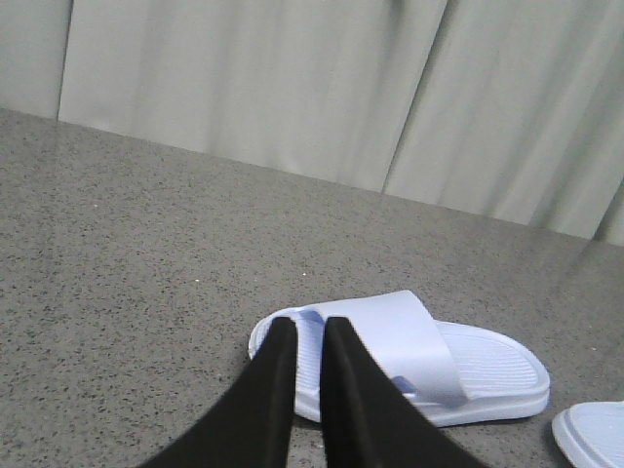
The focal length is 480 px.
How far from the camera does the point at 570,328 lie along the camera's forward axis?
51.4 centimetres

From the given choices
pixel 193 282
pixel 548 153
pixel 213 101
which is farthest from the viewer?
pixel 548 153

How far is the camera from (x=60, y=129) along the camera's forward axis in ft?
1.846

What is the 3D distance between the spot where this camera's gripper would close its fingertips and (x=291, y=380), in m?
0.032

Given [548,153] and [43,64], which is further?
[548,153]

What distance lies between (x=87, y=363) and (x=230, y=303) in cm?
11.4

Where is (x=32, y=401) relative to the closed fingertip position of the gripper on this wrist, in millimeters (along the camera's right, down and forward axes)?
(-149, 67, 143)

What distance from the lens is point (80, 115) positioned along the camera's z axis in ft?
1.904

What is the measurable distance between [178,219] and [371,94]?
12.55 inches

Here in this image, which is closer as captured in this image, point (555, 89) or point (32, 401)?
point (32, 401)

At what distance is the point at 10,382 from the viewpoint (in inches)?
10.40

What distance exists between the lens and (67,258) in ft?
1.208

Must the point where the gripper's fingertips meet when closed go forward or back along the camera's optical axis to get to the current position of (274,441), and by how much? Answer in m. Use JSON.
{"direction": "back", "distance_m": 0.050}

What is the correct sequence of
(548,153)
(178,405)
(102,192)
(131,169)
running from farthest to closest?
(548,153)
(131,169)
(102,192)
(178,405)

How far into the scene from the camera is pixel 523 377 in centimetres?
36.6

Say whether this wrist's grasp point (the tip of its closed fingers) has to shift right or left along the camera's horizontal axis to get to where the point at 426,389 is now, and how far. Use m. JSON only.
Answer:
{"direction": "right", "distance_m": 0.073}

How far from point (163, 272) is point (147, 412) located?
0.134 m

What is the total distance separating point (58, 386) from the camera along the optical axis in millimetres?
271

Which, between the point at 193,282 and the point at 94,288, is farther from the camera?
the point at 193,282

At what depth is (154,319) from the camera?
1.113 feet

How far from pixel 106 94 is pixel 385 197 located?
0.385 m

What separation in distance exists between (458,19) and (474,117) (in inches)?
5.63

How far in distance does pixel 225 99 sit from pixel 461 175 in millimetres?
369

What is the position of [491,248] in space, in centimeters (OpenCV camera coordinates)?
(23.8, 4.4, 64.0)

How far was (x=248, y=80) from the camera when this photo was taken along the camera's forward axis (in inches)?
24.28

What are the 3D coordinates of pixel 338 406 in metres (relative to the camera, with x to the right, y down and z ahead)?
(0.005, 0.034, 0.086)

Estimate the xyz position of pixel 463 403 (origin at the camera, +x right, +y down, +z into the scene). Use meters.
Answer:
(0.101, 0.126, 0.323)
